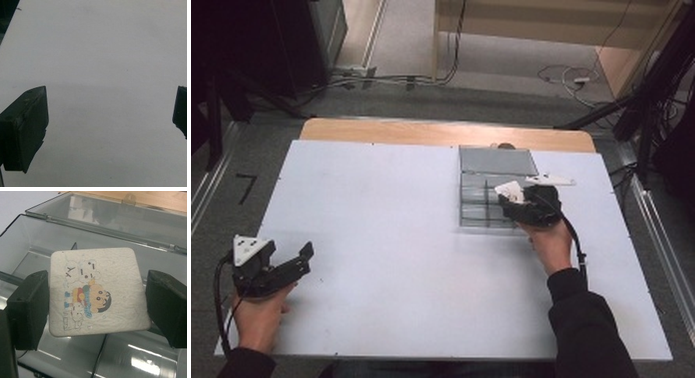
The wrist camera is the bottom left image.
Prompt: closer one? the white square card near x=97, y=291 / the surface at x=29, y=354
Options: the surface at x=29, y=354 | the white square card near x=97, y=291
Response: the white square card near x=97, y=291

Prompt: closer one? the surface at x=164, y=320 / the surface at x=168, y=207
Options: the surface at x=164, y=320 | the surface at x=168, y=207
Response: the surface at x=164, y=320

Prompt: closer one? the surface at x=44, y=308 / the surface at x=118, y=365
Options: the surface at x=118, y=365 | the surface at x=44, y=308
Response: the surface at x=44, y=308

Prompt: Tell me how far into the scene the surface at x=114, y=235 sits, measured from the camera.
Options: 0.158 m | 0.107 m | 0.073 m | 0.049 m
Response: 0.158 m

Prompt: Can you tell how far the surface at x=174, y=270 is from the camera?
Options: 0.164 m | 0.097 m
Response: 0.164 m

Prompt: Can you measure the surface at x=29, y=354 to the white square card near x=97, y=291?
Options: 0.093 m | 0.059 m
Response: 0.093 m

